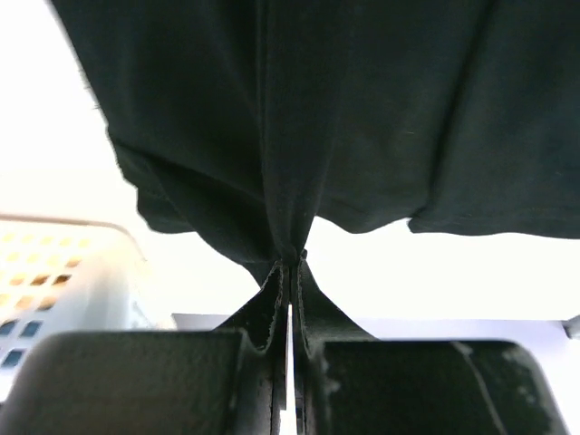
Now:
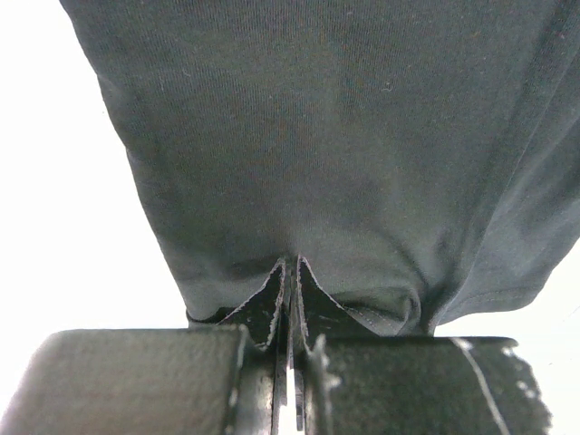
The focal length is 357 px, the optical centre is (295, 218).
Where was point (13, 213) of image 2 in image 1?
out of view
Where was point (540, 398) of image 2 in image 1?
on the gripper
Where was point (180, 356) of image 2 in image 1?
on the gripper
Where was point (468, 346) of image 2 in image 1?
on the gripper
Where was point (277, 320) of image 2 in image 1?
on the gripper
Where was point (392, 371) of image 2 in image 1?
on the gripper
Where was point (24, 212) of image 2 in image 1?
out of view
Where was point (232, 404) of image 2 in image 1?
on the gripper
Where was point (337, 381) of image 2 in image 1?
on the gripper
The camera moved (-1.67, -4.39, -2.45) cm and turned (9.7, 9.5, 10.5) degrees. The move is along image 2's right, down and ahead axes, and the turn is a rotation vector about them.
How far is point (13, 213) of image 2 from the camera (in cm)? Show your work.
In image 1: out of view, so can't triangulate
Estimated depth ≈ 12.0 cm
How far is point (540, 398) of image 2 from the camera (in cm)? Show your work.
In image 1: it moves with the camera, so can't triangulate
Estimated depth ≈ 3.0 cm
